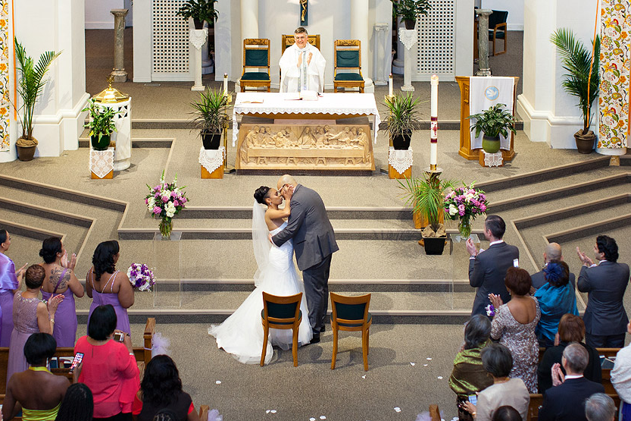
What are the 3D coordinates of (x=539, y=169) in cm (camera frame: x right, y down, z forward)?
(280, -51, 1374)

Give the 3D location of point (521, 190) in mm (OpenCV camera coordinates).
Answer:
(2505, -249, 13393)

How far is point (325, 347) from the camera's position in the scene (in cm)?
989

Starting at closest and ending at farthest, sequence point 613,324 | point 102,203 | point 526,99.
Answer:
point 613,324 → point 102,203 → point 526,99

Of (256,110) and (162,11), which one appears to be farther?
(162,11)

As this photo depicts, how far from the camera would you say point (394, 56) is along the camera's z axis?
18.8 meters

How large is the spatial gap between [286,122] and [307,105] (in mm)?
385

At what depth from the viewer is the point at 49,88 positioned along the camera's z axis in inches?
563

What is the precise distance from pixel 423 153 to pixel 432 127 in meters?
2.78

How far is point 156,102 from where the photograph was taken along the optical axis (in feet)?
54.1

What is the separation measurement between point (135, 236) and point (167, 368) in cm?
613

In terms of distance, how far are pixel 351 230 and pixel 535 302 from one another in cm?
466

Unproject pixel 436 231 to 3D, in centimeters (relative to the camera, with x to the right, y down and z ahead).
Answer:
(130, 23, 1180)

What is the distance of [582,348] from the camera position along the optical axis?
245 inches

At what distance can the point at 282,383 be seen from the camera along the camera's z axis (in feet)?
30.1

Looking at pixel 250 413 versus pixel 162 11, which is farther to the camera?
pixel 162 11

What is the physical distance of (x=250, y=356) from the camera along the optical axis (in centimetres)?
965

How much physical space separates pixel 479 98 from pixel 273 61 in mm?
4689

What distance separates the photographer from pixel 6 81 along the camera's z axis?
1375 cm

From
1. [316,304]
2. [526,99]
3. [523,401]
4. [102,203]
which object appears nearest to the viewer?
[523,401]

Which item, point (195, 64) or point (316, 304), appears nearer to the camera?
point (316, 304)

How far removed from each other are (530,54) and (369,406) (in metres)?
7.96

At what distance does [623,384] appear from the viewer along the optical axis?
22.7 ft
